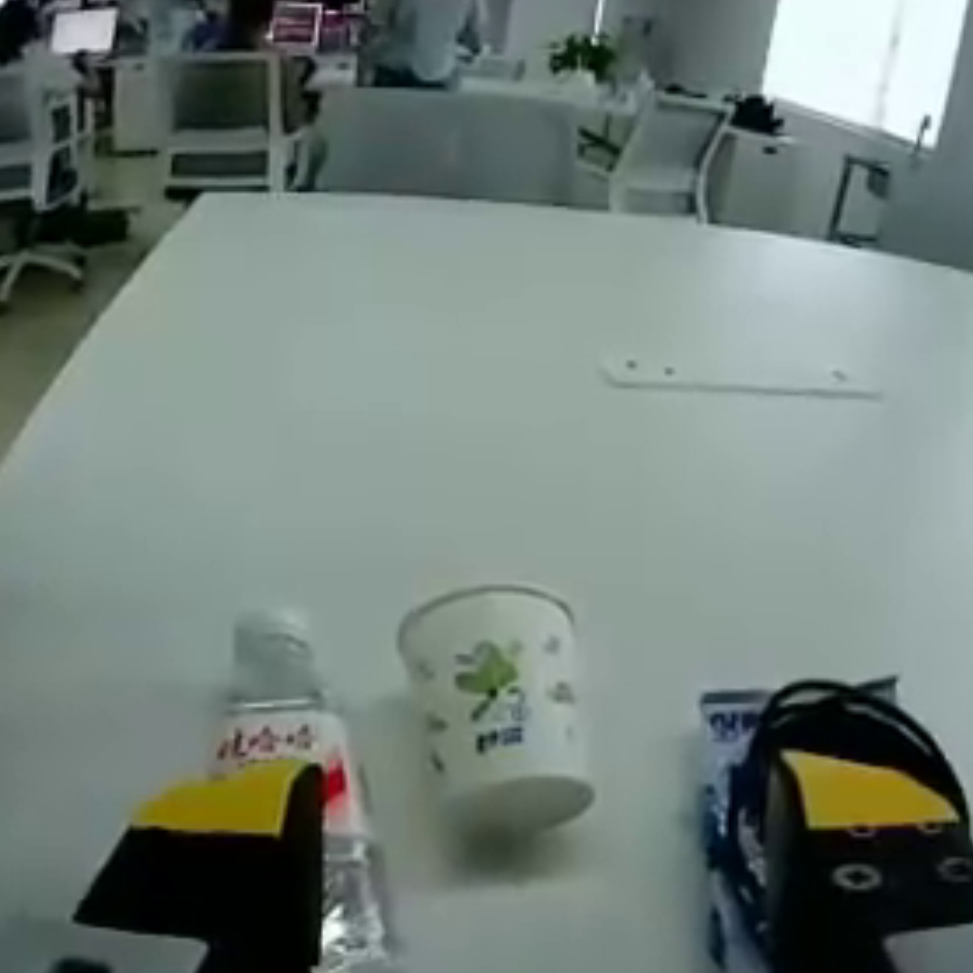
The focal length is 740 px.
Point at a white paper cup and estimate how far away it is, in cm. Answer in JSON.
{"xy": [491, 652], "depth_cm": 25.6}
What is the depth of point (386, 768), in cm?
27.0
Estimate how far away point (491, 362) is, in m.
0.602
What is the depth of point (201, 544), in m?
0.363
